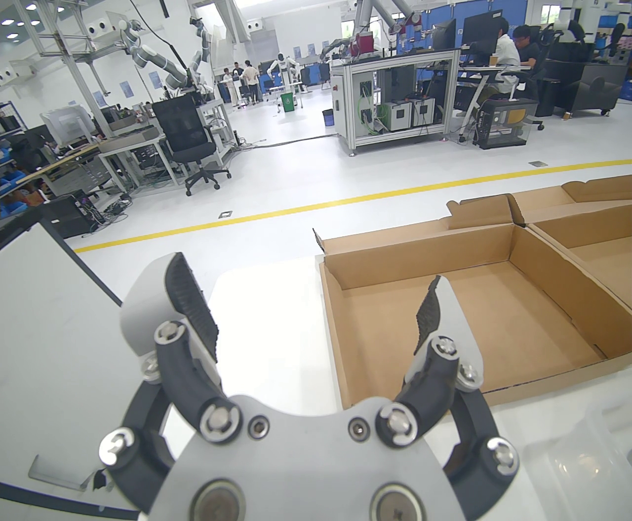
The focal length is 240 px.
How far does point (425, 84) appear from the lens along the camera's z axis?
3180mm

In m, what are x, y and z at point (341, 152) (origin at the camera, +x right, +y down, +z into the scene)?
(0.434, -1.455, 3.052)

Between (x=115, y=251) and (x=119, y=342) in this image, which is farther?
(x=115, y=251)

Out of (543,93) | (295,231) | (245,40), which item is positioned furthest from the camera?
(245,40)

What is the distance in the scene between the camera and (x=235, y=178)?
3009 millimetres

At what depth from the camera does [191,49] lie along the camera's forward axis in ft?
11.445

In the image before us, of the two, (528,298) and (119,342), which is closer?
(528,298)

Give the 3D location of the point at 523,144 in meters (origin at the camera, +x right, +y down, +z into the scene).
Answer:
(2.338, -1.303, 2.401)

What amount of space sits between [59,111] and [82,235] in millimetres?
1751

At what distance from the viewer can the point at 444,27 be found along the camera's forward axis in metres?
2.464

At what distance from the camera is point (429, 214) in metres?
1.736

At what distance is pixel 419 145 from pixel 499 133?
826 millimetres

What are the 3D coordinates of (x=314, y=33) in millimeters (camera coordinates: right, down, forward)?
(117, -4887, 4747)

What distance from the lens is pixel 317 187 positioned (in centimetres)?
238.4

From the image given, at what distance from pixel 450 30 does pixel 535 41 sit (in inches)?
48.70

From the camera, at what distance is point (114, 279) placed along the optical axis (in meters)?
1.801

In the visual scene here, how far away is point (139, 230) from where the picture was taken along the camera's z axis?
2407 millimetres

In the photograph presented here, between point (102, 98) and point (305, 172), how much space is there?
3678 millimetres

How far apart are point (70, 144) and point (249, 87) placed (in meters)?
4.228

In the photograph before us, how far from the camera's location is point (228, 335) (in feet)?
1.262

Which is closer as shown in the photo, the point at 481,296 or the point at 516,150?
the point at 481,296

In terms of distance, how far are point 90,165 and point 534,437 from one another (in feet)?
14.659

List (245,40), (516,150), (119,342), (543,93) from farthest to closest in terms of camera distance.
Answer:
1. (245,40)
2. (543,93)
3. (516,150)
4. (119,342)
